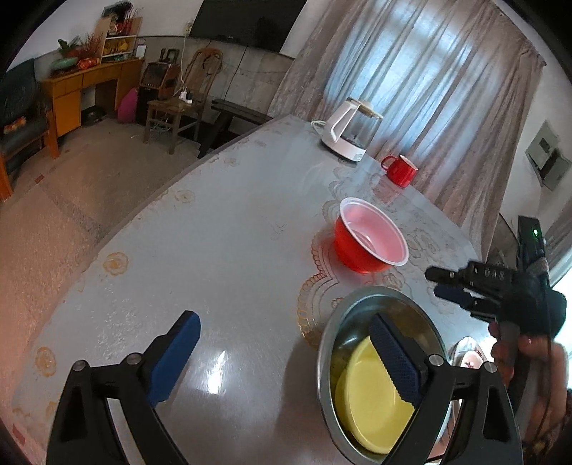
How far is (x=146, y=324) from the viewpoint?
0.143m

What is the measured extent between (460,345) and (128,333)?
0.418 m

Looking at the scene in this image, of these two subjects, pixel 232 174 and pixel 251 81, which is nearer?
pixel 232 174

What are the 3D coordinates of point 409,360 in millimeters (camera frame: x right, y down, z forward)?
(50, 44, 69)

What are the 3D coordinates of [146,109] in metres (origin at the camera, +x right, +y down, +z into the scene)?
(-1.428, -1.437, 1.589)

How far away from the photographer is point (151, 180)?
51.05 inches

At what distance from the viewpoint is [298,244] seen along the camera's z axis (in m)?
0.270

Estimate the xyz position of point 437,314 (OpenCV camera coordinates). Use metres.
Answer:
(0.266, 0.113, 0.302)

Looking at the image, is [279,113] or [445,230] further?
[279,113]

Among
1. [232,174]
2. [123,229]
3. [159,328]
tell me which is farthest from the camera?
[232,174]

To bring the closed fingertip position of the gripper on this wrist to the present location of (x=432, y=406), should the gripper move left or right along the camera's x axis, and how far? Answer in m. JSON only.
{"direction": "right", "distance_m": 0.045}

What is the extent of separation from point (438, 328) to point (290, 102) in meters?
1.841

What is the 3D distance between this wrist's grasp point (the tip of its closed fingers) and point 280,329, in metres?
0.071

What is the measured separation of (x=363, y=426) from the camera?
0.479 feet

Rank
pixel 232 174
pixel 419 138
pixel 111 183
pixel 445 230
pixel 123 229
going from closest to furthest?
pixel 123 229
pixel 232 174
pixel 445 230
pixel 111 183
pixel 419 138

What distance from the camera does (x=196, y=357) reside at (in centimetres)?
14.6

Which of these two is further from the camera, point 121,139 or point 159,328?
point 121,139

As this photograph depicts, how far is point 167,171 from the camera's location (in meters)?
1.414

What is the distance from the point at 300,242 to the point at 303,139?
0.399 meters

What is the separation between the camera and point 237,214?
0.857 feet

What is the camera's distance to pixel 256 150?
1.283 ft

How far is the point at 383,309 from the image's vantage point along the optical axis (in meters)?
0.198

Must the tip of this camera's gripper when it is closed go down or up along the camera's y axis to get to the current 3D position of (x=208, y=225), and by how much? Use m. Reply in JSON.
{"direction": "up", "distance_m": 0.061}

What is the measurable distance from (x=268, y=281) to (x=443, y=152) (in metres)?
1.898

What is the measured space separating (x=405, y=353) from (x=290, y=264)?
0.178 meters

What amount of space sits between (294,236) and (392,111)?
5.597 ft

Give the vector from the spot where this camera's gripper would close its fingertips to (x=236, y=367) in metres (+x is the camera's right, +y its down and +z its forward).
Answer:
(-0.038, 0.059, 0.023)
